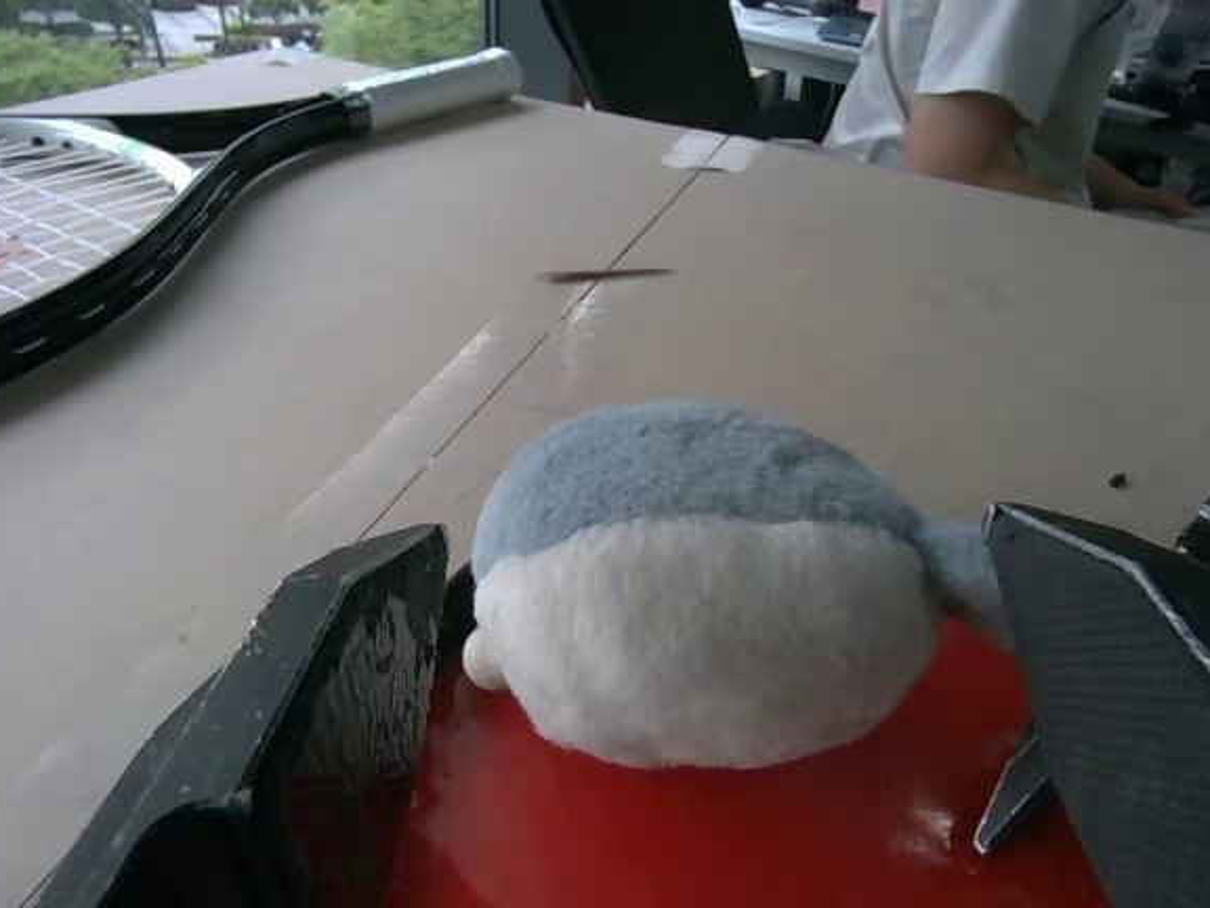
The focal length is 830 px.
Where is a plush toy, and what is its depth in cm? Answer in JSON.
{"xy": [708, 593], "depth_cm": 11.6}
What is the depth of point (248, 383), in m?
0.27
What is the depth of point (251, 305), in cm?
31.7
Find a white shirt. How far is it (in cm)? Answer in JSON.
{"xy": [1038, 53], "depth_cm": 74.9}
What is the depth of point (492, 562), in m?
0.13
